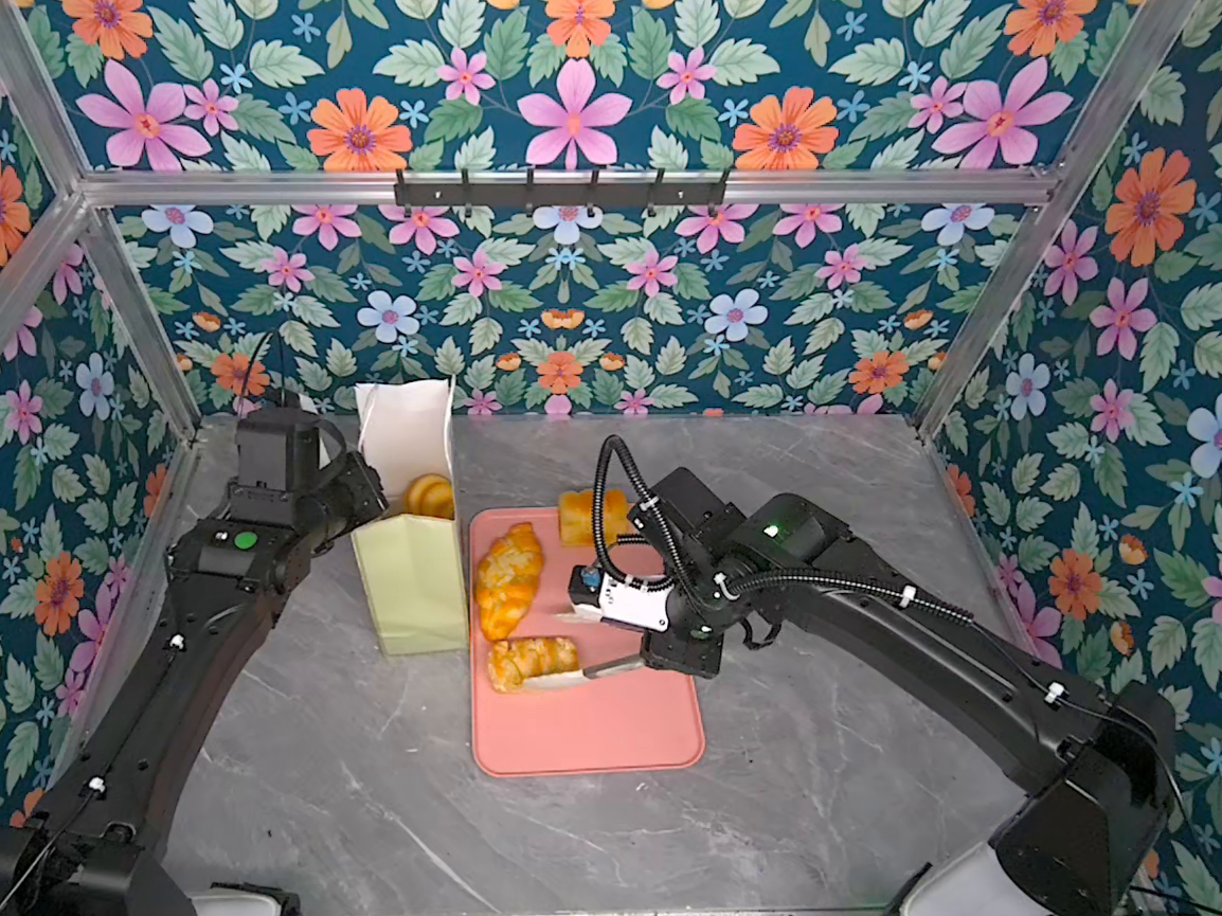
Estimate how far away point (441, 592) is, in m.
0.878
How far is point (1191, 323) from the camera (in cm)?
78.5
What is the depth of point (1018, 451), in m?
1.054
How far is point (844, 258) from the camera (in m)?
1.051
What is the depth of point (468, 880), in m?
0.819
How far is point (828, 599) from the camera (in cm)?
51.5
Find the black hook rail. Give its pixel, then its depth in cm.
(466, 193), 93.4 cm
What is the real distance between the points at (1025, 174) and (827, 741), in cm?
72.5
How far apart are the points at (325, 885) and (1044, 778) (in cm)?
67.6
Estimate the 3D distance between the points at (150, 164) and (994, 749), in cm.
103.6
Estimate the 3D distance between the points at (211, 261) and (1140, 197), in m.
1.114
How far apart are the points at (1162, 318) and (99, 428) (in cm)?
127.4
